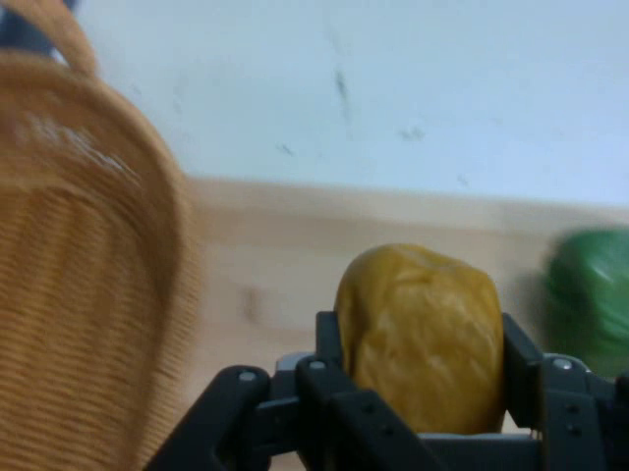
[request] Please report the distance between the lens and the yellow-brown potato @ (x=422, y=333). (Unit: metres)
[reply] 0.153 metres.
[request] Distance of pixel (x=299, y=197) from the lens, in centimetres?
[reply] 37.6 centimetres.
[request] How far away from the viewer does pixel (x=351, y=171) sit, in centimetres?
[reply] 39.2 centimetres.
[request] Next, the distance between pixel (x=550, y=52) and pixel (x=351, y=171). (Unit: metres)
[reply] 0.172 metres.
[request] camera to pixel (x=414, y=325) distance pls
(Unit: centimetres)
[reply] 15.3 centimetres.
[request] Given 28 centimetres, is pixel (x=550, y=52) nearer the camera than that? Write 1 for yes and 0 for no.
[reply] 0
